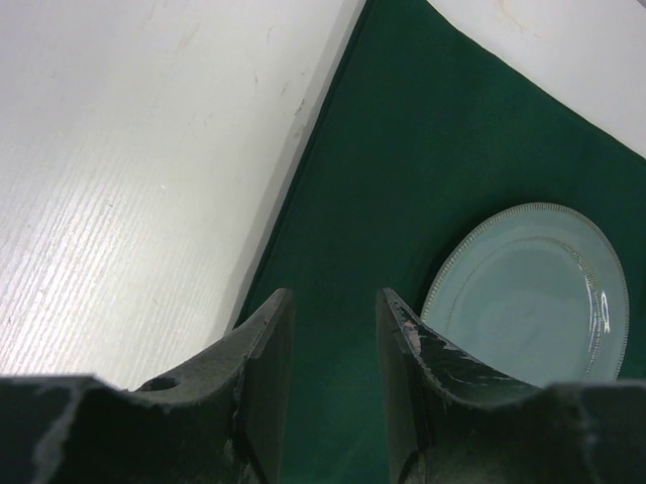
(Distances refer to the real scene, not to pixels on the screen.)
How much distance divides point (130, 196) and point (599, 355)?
40.5 cm

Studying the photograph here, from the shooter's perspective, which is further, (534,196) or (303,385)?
(534,196)

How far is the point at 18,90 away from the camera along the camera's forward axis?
0.801 ft

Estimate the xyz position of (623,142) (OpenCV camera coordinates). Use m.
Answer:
(0.281, -0.093, 0.394)

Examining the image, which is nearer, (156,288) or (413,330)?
(413,330)

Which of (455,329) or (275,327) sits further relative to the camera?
(455,329)

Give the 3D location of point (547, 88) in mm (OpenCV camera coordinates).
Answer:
(191, -131, 360)

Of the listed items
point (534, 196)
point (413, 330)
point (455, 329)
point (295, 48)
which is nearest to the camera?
point (413, 330)

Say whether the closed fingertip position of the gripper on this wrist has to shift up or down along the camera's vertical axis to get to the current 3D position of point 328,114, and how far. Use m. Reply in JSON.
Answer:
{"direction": "up", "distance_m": 0.105}

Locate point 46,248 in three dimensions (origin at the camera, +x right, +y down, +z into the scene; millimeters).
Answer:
(-158, 4, 255)

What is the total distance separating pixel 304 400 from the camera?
12.08 inches

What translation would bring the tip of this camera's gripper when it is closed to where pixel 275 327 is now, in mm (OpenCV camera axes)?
(-16, 2, -40)

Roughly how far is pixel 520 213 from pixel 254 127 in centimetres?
21.1

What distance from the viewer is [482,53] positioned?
332mm

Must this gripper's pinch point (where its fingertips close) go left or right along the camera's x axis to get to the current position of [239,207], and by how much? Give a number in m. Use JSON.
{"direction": "left", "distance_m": 0.058}

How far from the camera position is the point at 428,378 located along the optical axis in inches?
2.90

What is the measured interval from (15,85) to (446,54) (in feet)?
0.909

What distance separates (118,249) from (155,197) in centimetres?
3.8

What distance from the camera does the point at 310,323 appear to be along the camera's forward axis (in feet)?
0.995

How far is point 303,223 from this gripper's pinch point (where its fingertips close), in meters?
0.150

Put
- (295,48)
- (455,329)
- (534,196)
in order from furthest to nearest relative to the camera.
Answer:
(534,196) > (455,329) > (295,48)

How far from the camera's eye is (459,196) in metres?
0.335

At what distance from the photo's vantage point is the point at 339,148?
299 millimetres

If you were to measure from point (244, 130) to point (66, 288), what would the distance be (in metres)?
0.143

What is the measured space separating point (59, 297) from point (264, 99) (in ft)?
0.569

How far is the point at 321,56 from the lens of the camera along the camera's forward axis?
29.7 cm

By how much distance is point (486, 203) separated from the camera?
344 millimetres
